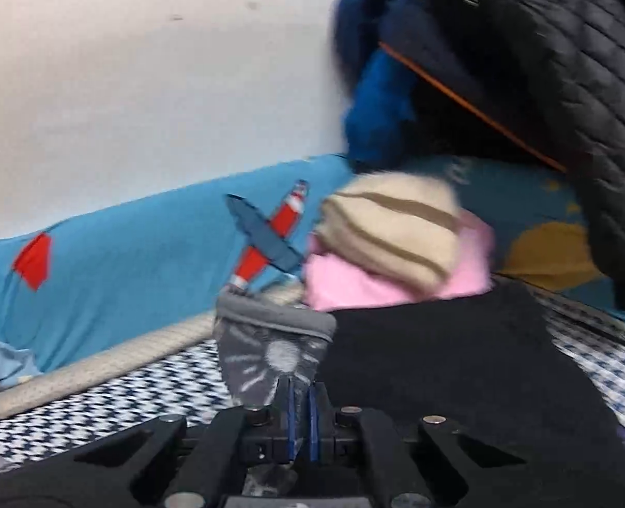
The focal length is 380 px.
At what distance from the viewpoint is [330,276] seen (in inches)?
18.21

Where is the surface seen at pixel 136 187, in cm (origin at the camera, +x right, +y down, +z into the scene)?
(-24.1, -9.8, 49.2)

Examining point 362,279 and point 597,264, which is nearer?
point 597,264

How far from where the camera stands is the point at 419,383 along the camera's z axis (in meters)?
0.235

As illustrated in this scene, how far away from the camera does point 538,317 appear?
263mm

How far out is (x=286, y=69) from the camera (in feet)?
1.935

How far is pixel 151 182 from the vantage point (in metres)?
0.503

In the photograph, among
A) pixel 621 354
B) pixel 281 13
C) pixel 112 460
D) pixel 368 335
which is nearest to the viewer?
pixel 112 460

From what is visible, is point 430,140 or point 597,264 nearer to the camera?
point 597,264

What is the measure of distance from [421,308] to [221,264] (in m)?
0.279

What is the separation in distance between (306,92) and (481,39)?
1.045 ft

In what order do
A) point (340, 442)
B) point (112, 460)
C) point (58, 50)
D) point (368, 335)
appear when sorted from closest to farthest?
point (112, 460), point (340, 442), point (368, 335), point (58, 50)

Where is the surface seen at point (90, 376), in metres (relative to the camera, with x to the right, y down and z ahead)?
(-0.248, 0.131, 0.363)

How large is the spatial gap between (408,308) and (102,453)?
0.264 meters

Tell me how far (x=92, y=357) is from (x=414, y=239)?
393mm

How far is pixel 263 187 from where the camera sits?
1.747 ft

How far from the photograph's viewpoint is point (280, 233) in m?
0.533

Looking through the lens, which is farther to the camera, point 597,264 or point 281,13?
point 281,13

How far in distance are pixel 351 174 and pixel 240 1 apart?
33.9 cm

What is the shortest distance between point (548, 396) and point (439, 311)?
11.2 centimetres

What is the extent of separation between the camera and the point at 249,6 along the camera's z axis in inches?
20.76

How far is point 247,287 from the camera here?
0.501 m

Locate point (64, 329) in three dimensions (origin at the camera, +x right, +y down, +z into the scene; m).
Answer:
(-0.287, 0.080, 0.374)
